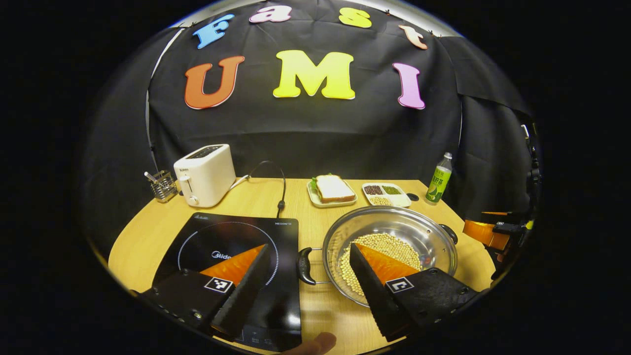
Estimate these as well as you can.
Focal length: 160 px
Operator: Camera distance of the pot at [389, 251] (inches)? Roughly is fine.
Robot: Roughly 10 in.
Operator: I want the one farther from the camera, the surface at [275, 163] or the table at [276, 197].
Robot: The surface at [275, 163], I'd say.
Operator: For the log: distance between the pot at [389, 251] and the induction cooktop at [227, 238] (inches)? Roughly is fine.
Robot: Just about 12 in.
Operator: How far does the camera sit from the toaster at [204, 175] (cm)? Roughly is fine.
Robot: 35 cm or so.
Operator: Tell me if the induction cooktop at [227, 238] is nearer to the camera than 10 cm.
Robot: nope
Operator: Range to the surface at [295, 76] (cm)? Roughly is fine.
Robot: 53 cm.
